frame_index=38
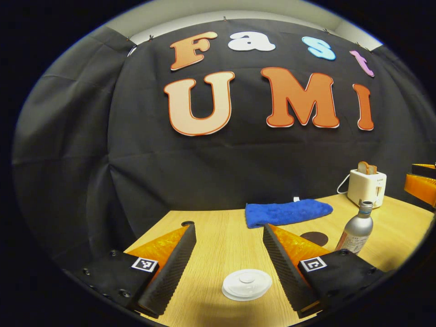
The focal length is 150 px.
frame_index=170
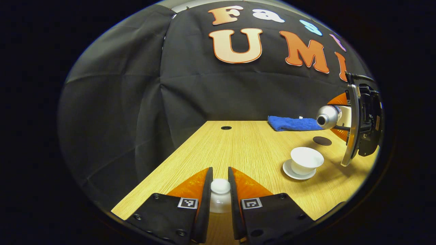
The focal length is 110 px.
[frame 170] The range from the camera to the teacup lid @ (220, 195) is 8.6 cm.
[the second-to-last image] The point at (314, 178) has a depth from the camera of 55.1 cm.
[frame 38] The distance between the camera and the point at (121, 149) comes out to 58.1 cm.
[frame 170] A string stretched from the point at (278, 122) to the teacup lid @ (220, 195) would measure 54.0 cm.
